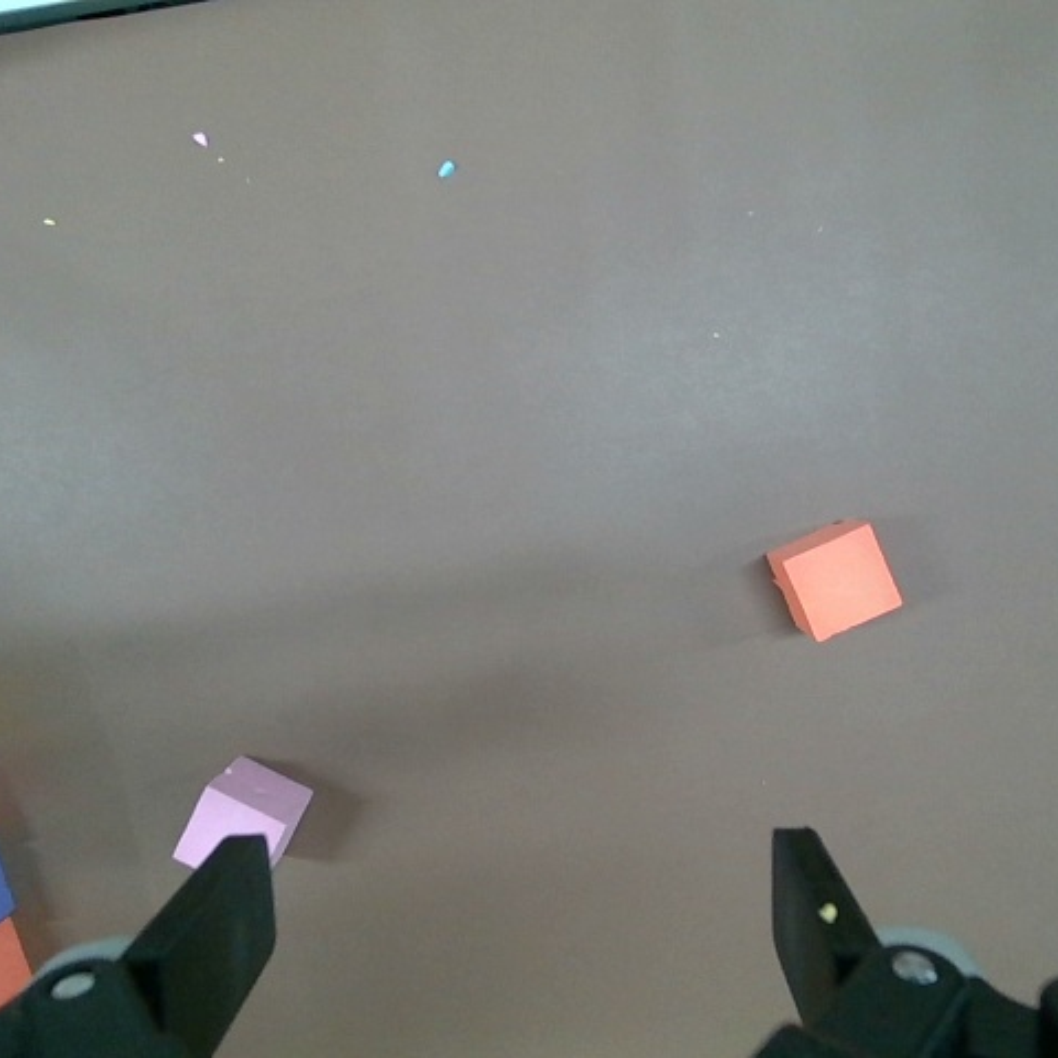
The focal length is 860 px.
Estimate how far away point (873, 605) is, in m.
0.555
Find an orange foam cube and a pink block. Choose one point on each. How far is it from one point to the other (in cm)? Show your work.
Orange foam cube: at (832, 574), depth ≈ 55.4 cm
Pink block: at (250, 799), depth ≈ 59.2 cm
Difference across the image ≈ 42.5 cm
Depth difference = 59.2 - 55.4 = 3.8 cm
Total distance = sqrt(difference across the image^2 + depth difference^2) = sqrt(42.5^2 + 3.8^2) = 42.7 cm
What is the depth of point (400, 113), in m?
0.592
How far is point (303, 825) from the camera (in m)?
0.645
